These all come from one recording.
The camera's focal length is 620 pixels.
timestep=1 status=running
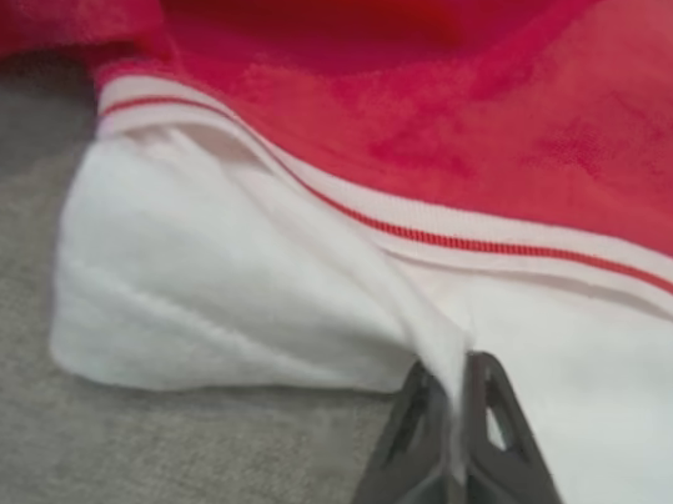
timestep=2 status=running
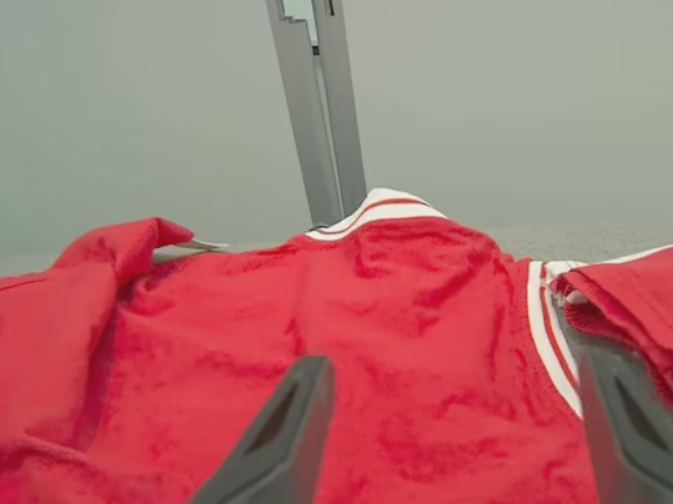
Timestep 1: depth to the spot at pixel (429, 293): 11.5 centimetres
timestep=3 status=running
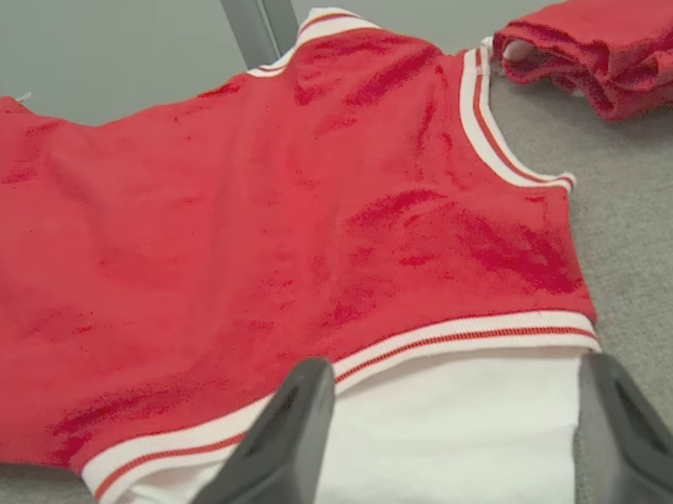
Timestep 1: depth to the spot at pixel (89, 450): 10.0 centimetres
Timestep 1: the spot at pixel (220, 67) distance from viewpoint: 13.9 centimetres
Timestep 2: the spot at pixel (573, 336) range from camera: 30.3 centimetres
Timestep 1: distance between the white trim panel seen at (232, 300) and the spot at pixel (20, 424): 3.9 centimetres
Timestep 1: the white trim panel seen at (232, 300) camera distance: 10.0 centimetres
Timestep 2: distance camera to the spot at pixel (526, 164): 71.8 centimetres
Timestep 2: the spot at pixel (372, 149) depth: 74.0 centimetres
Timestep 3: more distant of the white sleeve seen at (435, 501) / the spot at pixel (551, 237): The spot at pixel (551, 237)
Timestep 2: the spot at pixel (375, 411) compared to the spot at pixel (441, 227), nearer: The spot at pixel (375, 411)
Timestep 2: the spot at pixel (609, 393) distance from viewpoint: 8.9 centimetres
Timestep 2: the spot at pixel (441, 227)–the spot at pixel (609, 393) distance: 28.8 centimetres
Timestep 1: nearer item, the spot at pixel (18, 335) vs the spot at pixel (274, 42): The spot at pixel (18, 335)
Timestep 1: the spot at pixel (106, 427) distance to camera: 10.2 centimetres
